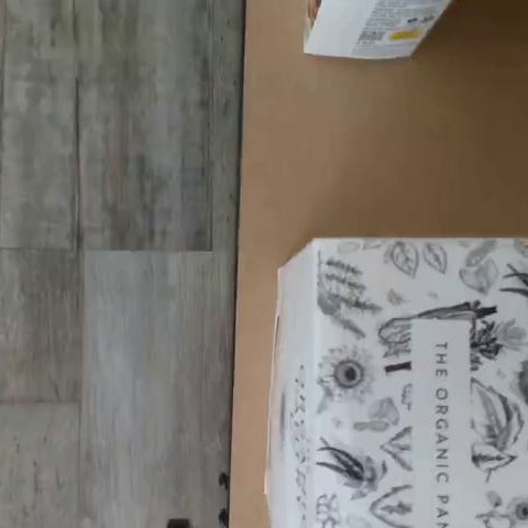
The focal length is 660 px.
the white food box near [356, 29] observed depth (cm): 31.5
